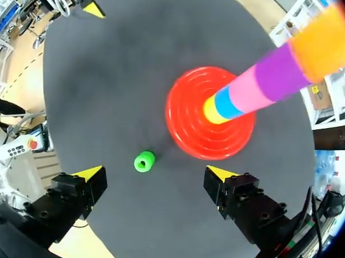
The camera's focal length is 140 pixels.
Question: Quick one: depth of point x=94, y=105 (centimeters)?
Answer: 23.6 cm

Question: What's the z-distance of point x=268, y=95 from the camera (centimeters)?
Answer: 8.8 cm

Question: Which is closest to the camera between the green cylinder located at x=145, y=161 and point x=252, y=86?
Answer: point x=252, y=86

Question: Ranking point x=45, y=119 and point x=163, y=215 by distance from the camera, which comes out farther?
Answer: point x=45, y=119

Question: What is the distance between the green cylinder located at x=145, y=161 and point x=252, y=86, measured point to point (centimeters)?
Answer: 15.5 cm

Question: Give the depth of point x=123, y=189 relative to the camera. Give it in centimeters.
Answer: 22.9 cm

